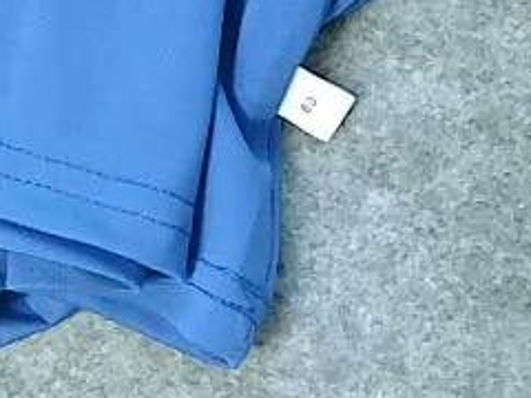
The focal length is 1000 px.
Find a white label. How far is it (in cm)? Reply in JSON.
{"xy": [315, 105], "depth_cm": 20.4}
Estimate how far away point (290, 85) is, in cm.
20.3
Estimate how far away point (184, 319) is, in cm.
20.3
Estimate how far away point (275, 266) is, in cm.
20.5
